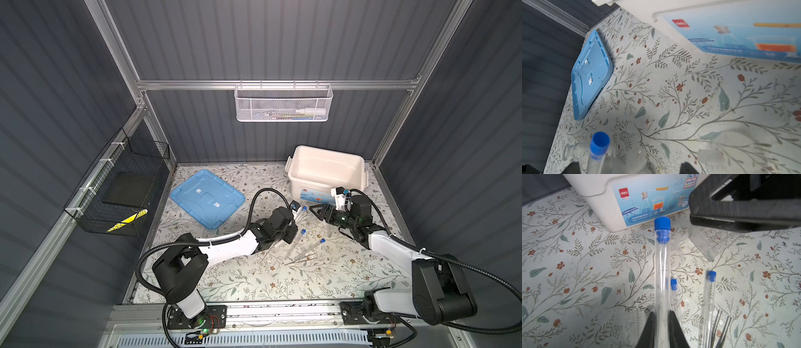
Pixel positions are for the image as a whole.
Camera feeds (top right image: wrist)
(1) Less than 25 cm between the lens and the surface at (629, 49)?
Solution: no
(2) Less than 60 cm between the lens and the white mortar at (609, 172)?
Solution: yes
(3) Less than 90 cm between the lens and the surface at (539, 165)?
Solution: yes
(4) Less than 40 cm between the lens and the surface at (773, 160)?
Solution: yes
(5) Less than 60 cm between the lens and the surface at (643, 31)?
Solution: yes
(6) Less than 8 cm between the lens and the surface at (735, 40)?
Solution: no
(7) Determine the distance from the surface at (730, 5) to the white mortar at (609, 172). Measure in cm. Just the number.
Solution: 28.1
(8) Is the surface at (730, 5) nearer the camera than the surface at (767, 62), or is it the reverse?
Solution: surface at (730, 5)
